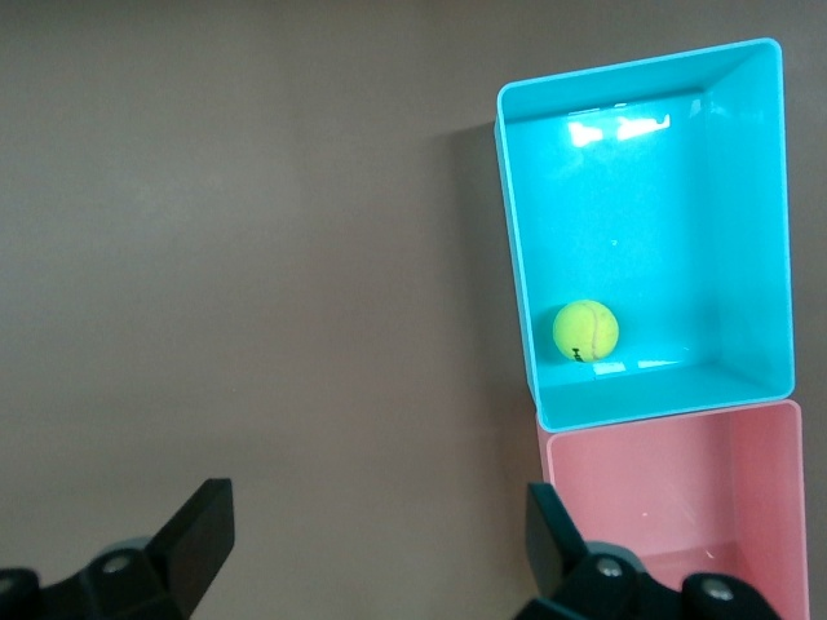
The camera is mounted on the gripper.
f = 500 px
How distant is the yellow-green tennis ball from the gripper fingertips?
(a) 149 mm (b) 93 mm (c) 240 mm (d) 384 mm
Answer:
(d) 384 mm
